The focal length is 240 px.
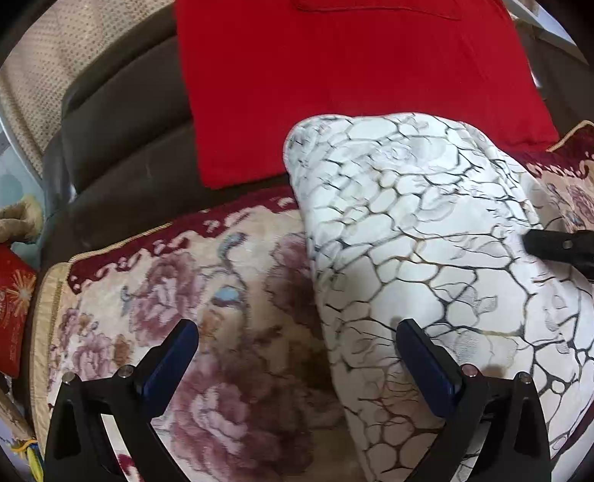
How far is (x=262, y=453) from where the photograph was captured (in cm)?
12.2

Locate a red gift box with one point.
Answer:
(7, 307)

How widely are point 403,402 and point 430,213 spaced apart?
11.1cm

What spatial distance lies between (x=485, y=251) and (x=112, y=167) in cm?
63.0

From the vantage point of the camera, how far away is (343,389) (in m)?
0.119

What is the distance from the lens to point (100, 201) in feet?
1.287

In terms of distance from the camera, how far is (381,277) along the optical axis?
127mm

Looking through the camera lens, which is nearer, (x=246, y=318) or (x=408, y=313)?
(x=408, y=313)

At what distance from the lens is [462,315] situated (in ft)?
0.296

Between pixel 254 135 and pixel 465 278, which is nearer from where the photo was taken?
pixel 465 278

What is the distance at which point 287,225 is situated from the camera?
0.274 metres

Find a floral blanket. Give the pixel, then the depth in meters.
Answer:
(228, 334), 0.201 meters

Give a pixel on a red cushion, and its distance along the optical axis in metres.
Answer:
[334,79], 0.323 metres

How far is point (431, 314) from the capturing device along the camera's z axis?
0.327 ft

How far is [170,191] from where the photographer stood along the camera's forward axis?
0.375 m

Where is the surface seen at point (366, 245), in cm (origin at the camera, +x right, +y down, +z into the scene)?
(4.4, 0.3, 14.6)

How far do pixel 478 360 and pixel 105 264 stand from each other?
0.566 meters

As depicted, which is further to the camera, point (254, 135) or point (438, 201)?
point (254, 135)

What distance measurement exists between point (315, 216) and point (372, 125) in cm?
10.7

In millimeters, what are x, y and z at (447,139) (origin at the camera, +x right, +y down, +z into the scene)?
(128, -89, 157)
